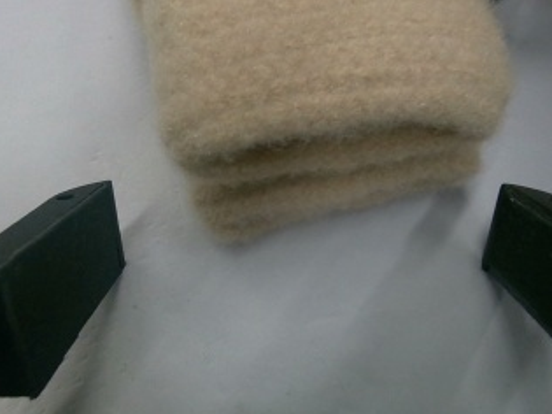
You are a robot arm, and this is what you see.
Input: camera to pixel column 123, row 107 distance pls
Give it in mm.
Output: 115 millimetres
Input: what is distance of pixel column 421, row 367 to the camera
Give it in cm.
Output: 8.6 centimetres
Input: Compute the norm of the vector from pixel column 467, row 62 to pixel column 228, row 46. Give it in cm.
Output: 4.6 centimetres
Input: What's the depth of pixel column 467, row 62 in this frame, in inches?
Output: 2.8 inches
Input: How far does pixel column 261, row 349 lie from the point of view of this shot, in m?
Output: 0.087 metres
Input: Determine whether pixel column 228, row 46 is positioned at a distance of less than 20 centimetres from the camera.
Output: Yes
